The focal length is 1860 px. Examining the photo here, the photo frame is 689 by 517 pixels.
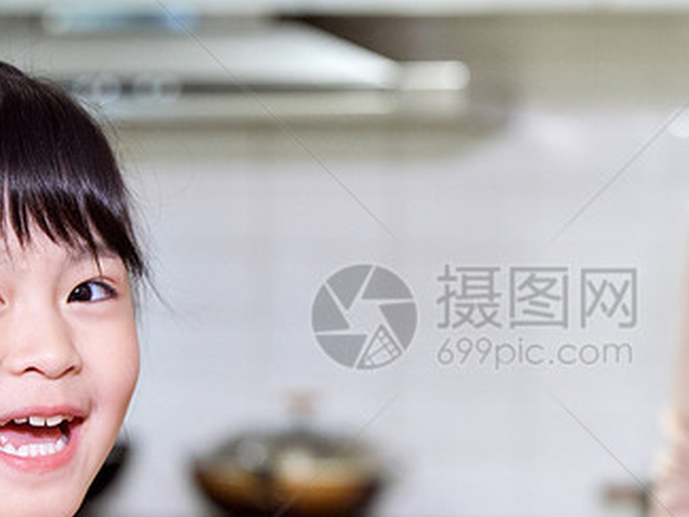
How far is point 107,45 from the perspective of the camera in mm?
1851

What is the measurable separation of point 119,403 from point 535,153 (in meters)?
1.86

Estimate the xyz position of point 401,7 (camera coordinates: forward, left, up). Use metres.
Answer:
(2.39, -0.07, 0.32)

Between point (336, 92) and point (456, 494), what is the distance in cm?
91

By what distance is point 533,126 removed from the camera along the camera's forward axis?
8.35 feet

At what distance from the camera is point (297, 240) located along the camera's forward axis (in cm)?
111

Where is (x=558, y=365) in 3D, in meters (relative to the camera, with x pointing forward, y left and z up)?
(0.86, -0.10, -0.05)

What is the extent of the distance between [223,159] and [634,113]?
0.58m

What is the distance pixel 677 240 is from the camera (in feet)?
4.05

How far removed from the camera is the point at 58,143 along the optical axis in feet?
2.37

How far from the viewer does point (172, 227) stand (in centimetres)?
85

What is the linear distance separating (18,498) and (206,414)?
2.91ft

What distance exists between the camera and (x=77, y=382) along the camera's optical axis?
27.7 inches

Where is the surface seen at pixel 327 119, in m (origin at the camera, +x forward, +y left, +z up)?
(2.53, 0.02, 0.19)

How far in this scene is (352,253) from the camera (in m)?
0.87

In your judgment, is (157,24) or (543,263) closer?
(543,263)

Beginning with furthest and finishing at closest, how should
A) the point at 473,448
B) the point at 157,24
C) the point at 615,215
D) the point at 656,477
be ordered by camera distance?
the point at 157,24 > the point at 656,477 > the point at 473,448 > the point at 615,215

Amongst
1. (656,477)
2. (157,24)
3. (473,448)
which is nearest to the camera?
(473,448)

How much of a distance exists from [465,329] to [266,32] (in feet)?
5.33

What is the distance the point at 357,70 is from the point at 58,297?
172 cm

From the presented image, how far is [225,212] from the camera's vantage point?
8.52 feet

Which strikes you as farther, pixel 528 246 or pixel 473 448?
pixel 473 448
